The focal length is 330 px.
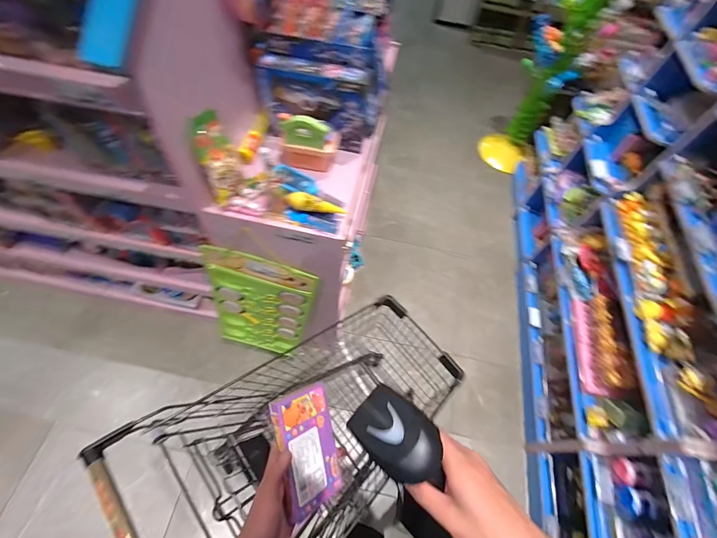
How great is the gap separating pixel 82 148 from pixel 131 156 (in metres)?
0.12

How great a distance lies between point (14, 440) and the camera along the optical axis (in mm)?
1277

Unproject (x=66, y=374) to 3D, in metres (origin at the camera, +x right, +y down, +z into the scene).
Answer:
(-1.234, 0.443, 1.406)

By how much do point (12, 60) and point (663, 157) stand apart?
1752mm

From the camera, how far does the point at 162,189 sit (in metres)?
0.81

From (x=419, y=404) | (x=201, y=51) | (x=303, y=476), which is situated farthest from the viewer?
(x=419, y=404)

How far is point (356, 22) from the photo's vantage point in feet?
2.95

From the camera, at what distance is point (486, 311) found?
1700mm

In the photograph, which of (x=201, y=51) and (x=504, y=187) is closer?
(x=201, y=51)

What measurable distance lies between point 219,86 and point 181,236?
0.45 m

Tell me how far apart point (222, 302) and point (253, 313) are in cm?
11.0

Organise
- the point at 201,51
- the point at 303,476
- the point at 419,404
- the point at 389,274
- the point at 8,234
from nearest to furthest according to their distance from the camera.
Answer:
the point at 303,476 → the point at 201,51 → the point at 419,404 → the point at 8,234 → the point at 389,274

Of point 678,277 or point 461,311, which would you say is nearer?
point 678,277

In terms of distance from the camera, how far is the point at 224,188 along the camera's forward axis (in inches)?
28.88

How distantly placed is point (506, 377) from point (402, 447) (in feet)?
4.50

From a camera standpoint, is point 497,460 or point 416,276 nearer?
point 497,460

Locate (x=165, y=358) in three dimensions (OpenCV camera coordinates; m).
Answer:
(-0.897, 0.415, 1.546)

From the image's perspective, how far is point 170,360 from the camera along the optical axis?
5.071ft

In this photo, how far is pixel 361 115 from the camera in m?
0.84

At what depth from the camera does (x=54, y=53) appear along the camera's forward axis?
58.9cm

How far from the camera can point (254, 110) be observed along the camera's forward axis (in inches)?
36.50

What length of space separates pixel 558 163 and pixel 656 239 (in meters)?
0.64

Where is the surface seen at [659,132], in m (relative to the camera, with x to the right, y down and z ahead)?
(1.043, -0.473, 1.154)
